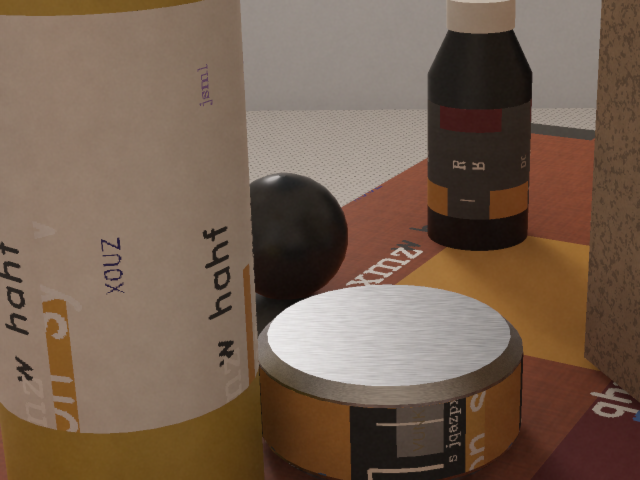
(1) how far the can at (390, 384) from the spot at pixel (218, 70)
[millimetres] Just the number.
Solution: 107
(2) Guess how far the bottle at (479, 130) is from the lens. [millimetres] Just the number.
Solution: 534
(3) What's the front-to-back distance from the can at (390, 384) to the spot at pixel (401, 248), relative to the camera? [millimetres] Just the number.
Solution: 202
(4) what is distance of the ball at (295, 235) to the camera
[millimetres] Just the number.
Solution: 478
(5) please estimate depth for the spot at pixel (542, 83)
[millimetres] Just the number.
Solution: 3970
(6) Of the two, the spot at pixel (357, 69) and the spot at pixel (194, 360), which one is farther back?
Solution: spot at pixel (357, 69)
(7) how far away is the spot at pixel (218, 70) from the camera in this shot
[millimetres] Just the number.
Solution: 310
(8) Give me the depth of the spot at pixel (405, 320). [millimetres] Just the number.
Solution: 399
